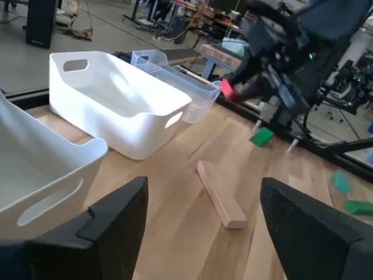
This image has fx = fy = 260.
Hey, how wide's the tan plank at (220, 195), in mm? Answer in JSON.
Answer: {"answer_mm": 30}
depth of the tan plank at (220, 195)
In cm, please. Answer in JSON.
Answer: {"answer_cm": 35.8}
